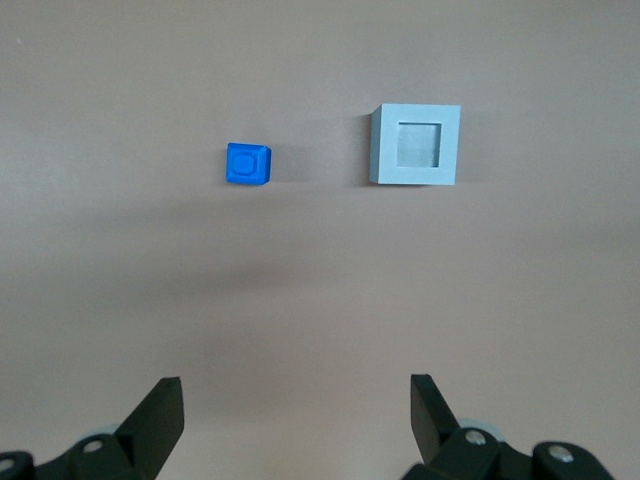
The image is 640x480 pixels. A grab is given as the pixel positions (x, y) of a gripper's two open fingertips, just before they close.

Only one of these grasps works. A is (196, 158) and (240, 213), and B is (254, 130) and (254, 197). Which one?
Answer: B

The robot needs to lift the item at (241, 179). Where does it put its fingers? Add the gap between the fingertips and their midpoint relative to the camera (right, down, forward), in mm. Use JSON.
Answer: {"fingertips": [[221, 163], [277, 165]], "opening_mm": 67, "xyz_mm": [-91, -93, 466]}

